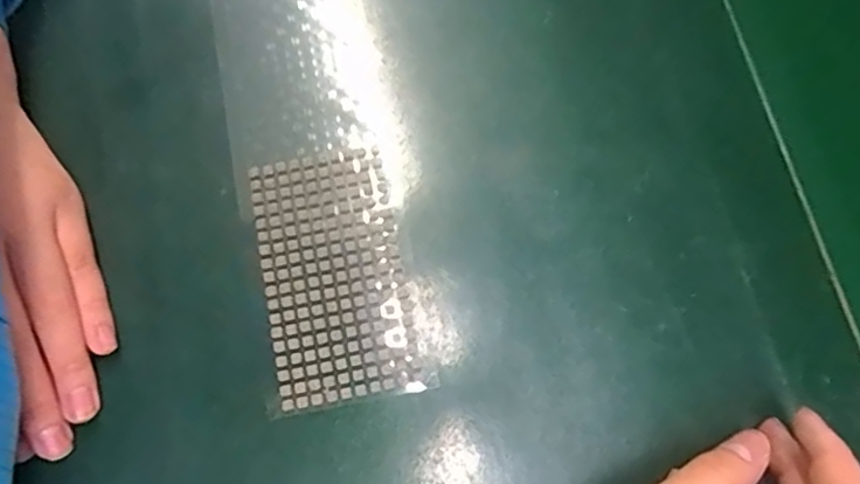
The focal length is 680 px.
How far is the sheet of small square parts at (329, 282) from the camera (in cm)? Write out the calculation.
Edge pixels: (308, 154), (357, 397)
Actual span ≈ 10.4 cm
Span in pixels = √((357 - 308)² + (397 - 154)²) = 248 px
Depth = focal length × actual span / span in pixels = 680 × 10.4 / 248 = 28.5 cm
